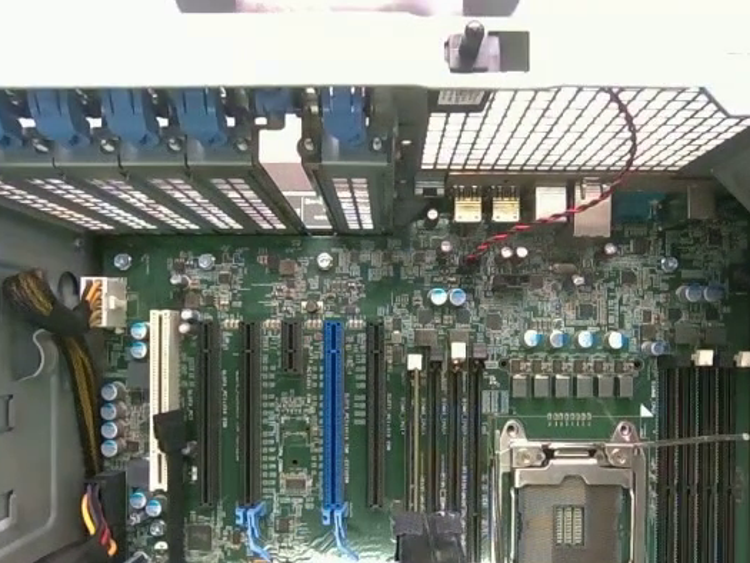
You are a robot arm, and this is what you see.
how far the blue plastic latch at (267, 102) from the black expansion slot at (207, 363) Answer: 143 millimetres
